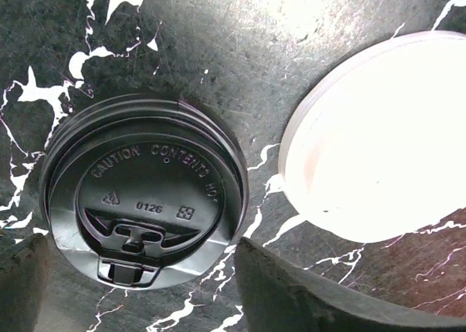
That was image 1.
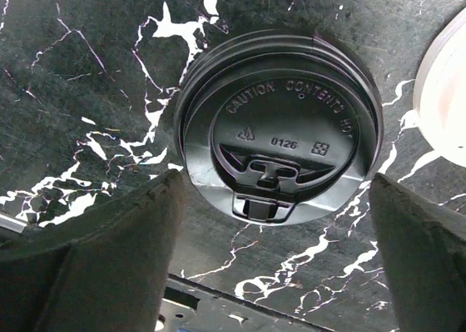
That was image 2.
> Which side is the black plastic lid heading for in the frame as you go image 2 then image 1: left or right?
left
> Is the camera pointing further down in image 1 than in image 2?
no
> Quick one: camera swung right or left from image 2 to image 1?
right
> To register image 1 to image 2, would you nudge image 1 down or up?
up
